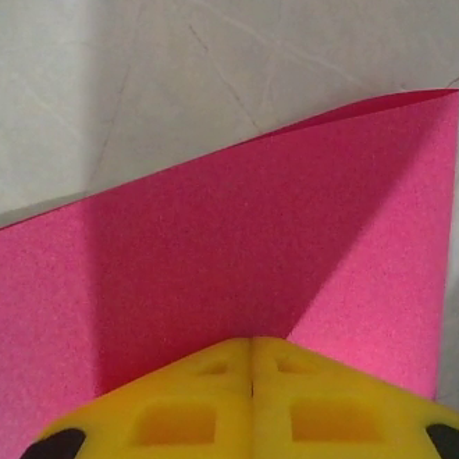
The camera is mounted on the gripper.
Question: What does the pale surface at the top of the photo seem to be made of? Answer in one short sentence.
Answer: It looks like stone or tile with faint veins.

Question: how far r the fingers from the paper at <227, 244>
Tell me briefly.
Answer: Close to 2.5 centimeters.

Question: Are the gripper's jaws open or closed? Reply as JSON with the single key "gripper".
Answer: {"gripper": "closed"}

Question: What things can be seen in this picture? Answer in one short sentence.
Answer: A pink sheet, a pale floor-like surface with faint lines, and a yellow gripper are in view.

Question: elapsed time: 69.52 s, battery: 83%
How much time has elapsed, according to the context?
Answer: 69.52 s

